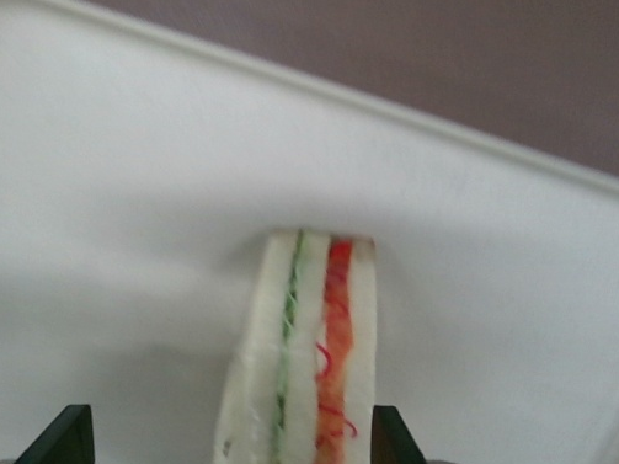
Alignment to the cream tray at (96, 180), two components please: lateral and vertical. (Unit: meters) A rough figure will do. left: 0.07 and up: 0.08
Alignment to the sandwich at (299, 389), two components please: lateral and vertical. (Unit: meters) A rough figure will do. right: 0.02 and up: 0.00
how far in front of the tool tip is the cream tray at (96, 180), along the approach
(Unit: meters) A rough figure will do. 0.06
